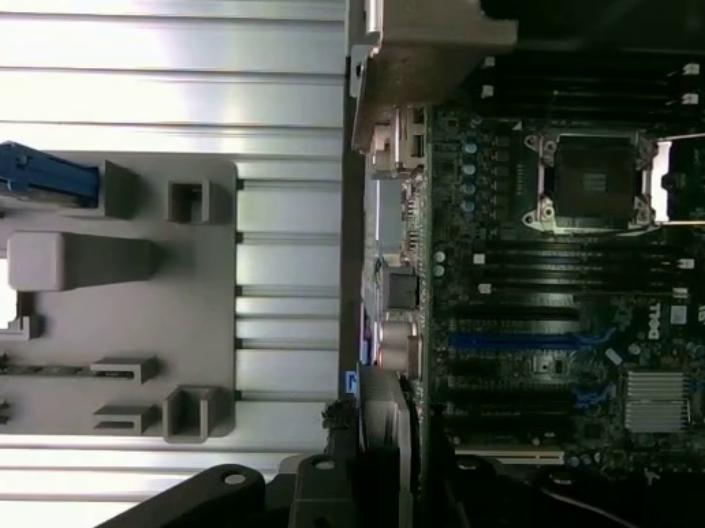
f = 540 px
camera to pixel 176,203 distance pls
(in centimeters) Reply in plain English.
Pixel 176,203 lies at roughly 36.5 centimeters from the camera.

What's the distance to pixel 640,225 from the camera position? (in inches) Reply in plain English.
Pixel 640,225 is at a depth of 15.1 inches.

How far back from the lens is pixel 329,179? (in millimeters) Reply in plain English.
In this image, the depth of pixel 329,179 is roughly 400 millimeters.

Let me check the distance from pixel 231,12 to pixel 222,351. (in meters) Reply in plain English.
Going straight from pixel 231,12 to pixel 222,351 covers 0.251 meters.

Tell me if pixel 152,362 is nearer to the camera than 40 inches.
Yes.

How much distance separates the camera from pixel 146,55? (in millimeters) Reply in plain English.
The estimated depth of pixel 146,55 from the camera is 399 millimeters.

